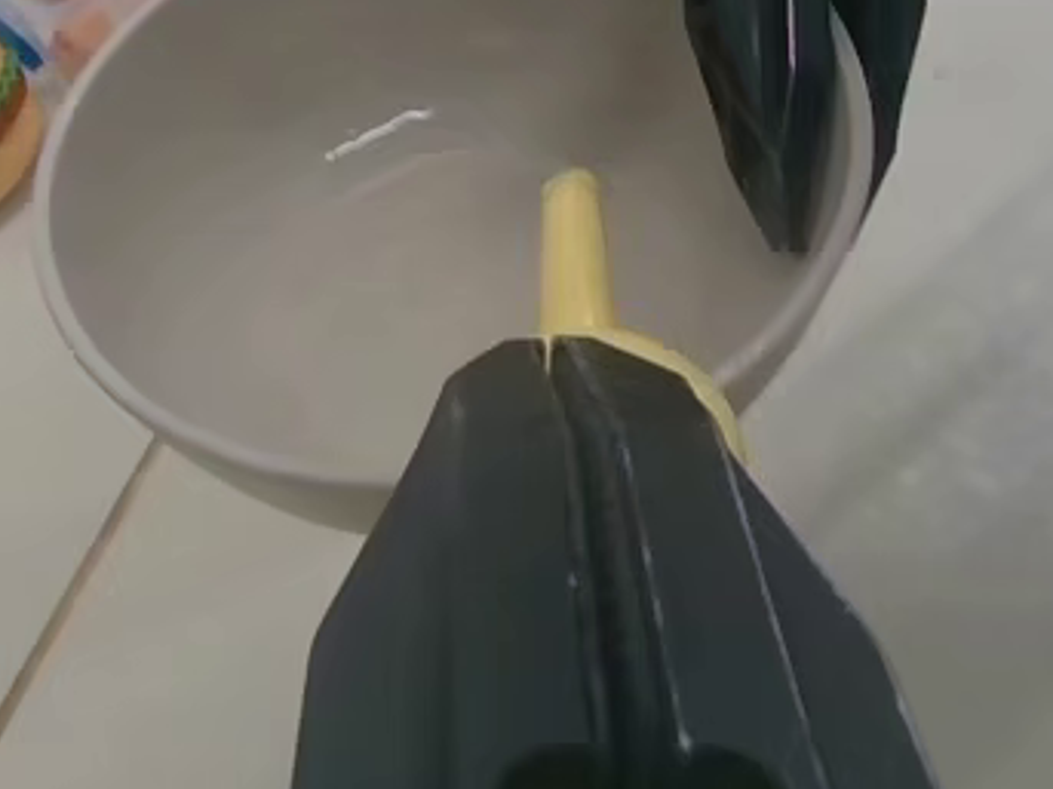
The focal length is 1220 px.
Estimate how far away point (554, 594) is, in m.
0.06
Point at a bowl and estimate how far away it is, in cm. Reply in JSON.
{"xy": [293, 176], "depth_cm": 22.9}
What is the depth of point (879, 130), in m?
0.19
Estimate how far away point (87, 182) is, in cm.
19.8
